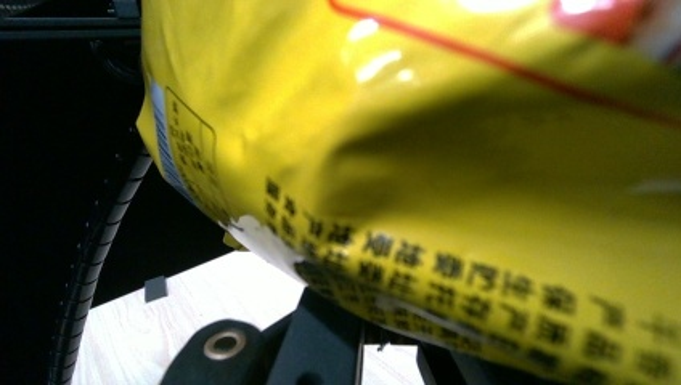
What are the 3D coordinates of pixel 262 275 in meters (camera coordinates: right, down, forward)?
(-0.084, 0.090, 0.384)

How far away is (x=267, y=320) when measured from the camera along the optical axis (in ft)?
1.019

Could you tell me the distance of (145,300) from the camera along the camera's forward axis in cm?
36.3

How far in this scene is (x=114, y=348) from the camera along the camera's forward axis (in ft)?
0.984

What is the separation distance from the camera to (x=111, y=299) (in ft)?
1.376

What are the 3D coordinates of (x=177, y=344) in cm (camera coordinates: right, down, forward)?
(-13.8, 12.9, 29.6)

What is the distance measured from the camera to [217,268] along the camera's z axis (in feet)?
1.336

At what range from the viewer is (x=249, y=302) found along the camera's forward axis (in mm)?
340

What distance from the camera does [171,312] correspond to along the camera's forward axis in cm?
33.8

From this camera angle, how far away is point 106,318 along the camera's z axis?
342 millimetres

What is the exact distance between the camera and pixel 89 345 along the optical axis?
307 mm
